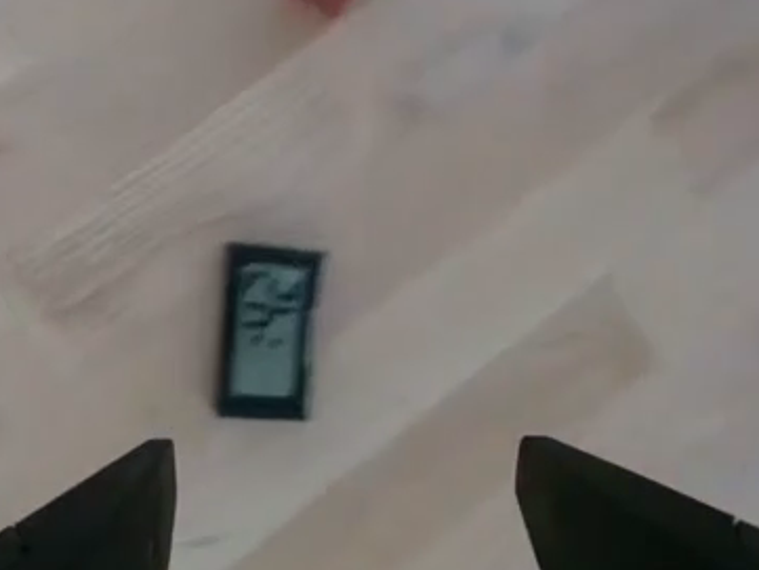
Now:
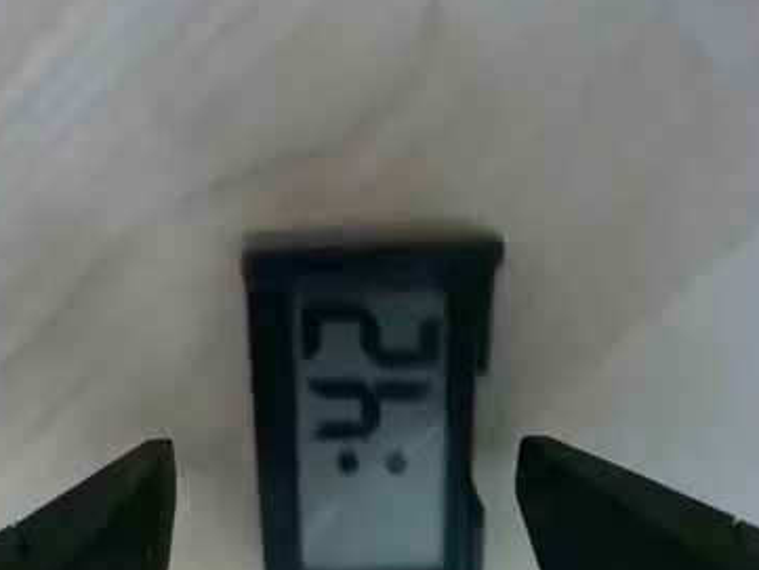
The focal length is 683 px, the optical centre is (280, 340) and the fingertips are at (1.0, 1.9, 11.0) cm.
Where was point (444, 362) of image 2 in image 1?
[301, 301]
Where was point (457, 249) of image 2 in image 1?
[310, 254]
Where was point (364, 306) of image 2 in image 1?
[271, 273]
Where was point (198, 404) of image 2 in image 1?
[191, 314]
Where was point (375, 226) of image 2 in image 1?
[279, 244]
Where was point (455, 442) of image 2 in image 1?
[299, 336]
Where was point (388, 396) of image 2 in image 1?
[276, 312]
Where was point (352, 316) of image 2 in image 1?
[266, 277]
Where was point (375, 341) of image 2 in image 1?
[274, 289]
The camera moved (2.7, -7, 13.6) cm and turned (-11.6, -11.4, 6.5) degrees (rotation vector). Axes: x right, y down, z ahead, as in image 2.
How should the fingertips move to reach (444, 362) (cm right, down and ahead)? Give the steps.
In image 1: (301, 301)
Lens distortion: small
Corrected for the turn = (301, 301) rotated by (11.6, 11.4, -6.5) degrees = (430, 145)
Shift in y = 145 − 362 = -217 px
Pixels from centre = 145 − 340 = -195 px
Depth = (focal length × move down − pixels from centre × move ahead) / shift = (683 × (-7) − (-195) × 13.6) / (-217) = (-4781 − (-2652)) / (-217) = -2129 / (-217) = 9.8 cm
Right of the camera = (x − centre x) × depth / focal length = (444 − 280) × 9.8 / 683 = 2.4 cm
Down from the camera = (y − centre y) × depth / focal length = (362 − 340) × 9.8 / 683 = 0.3 cm
Offset = (right, down, depth) − fingertips = (2.4, 0.3, 9.8) − (1.0, 1.9, 11.0) = (1.4, -1.6, -1.2) cm
Between the fingers? no
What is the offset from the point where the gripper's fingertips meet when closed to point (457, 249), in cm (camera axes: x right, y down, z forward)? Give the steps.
In image 1: (310, 254)
Lens distortion: small
Corrected for the turn = (310, 254) rotated by (11.6, 11.4, -6.5) degrees = (435, 92)
Shift in y = 92 − 249 = -157 px
Pixels from centre = 92 − 340 = -248 px
Depth = (focal length × move down − pixels from centre × move ahead) / shift = (683 × (-7) − (-248) × 13.6) / (-157) = (-4781 − (-3372.8)) / (-157) = -1408.2 / (-157) = 9.0 cm
Right of the camera = (x − centre x) × depth / focal length = (457 − 280) × 9.0 / 683 = 2.3 cm
Down from the camera = (y − centre y) × depth / focal length = (249 − 340) × 9.0 / 683 = -1.2 cm
Offset = (right, down, depth) − fingertips = (2.3, -1.2, 9.0) − (1.0, 1.9, 11.0) = (1.3, -3.1, -2.0) cm
Between the fingers? no
